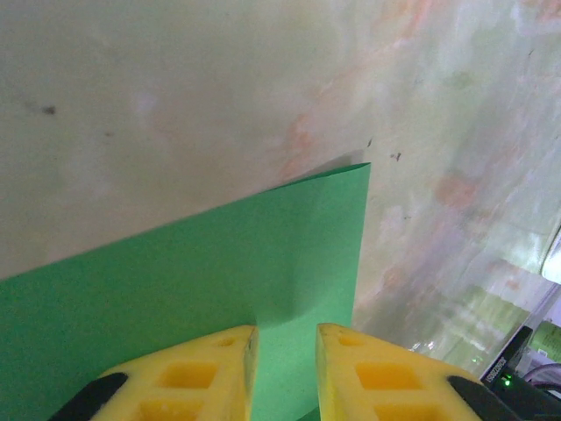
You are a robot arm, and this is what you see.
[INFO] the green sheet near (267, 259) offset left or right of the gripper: Left 0.004 meters
